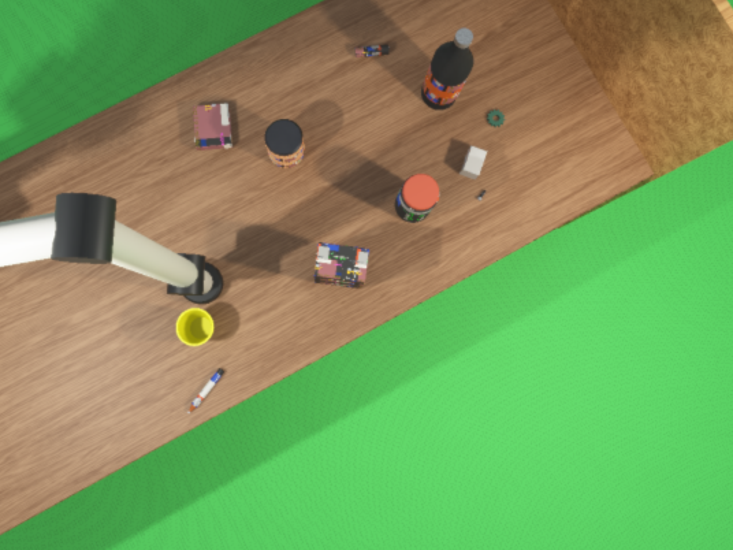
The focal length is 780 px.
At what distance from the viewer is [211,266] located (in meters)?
1.529

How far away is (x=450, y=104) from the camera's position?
1.600m

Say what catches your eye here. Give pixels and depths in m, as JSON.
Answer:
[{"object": "can", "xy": [285, 142], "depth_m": 1.483}, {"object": "cup", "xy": [194, 327], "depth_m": 1.547}, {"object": "box", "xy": [341, 266], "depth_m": 1.416}]

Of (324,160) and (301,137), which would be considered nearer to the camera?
(301,137)

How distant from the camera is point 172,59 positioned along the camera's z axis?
230.4cm

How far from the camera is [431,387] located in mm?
2255

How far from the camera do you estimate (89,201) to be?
0.817m

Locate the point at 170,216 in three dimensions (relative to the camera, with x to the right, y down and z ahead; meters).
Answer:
(-0.396, -0.117, 1.568)

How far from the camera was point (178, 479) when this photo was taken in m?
2.195

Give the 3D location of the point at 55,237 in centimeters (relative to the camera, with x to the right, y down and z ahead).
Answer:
(-32.9, -4.0, 82.0)

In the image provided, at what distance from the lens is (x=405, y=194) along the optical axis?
1447mm

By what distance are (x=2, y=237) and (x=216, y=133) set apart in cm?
77.5

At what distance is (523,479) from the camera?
2246 mm

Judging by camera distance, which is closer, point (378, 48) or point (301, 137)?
point (301, 137)

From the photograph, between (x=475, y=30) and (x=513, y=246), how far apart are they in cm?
46.7

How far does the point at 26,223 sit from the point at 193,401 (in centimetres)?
75.7

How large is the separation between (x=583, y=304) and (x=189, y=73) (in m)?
1.319

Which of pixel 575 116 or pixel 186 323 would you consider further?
pixel 575 116
